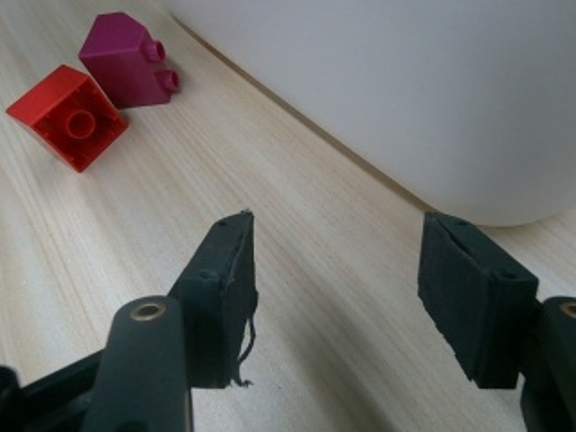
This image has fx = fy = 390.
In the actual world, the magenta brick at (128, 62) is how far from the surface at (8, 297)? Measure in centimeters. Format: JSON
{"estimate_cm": 10.9}
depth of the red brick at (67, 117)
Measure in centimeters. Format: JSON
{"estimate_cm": 16.7}
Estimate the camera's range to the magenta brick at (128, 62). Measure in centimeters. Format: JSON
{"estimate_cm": 17.6}
